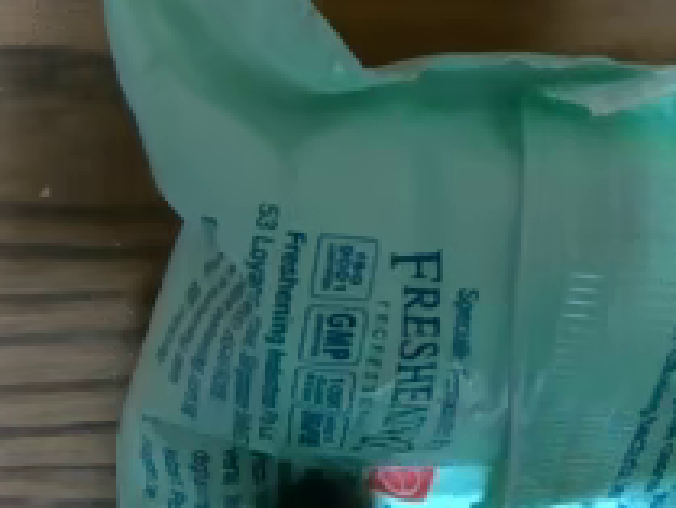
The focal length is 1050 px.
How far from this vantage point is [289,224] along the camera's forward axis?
8.3 cm

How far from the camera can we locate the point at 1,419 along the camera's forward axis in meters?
0.119

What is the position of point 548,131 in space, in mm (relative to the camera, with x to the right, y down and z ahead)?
(16, -9, 79)

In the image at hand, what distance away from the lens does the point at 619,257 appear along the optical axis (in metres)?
0.078

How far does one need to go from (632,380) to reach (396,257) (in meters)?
0.021

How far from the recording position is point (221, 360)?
0.088 meters

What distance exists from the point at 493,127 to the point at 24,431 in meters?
0.066

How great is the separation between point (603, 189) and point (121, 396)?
0.198 ft

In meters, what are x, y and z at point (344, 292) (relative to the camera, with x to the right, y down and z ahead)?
(0.001, 0.003, 0.083)

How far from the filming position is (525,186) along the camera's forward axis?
7.8 cm

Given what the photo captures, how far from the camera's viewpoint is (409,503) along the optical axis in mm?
91

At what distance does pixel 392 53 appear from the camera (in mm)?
96

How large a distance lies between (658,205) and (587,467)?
0.076 feet

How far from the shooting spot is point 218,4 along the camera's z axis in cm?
8.6

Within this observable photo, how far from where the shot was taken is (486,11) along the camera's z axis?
0.093 metres

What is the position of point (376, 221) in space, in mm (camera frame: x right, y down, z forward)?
(3, -3, 81)

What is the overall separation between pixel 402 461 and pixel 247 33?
3.7cm
